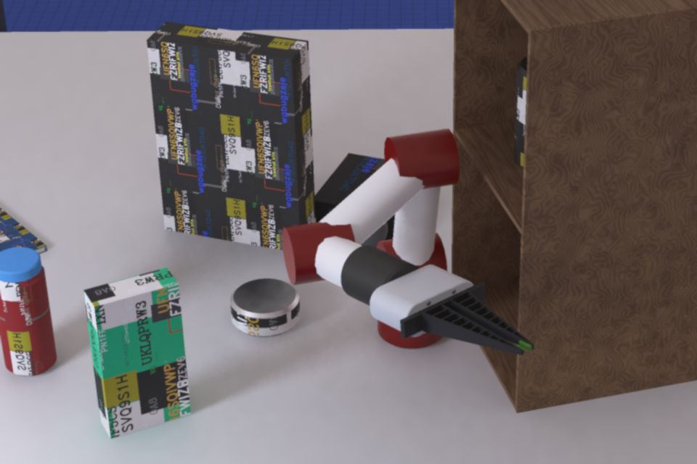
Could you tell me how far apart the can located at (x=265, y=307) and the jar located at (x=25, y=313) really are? Approximately 0.29 meters
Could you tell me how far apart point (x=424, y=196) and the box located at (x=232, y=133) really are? Approximately 0.36 meters
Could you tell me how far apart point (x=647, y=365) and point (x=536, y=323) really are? Approximately 0.16 meters
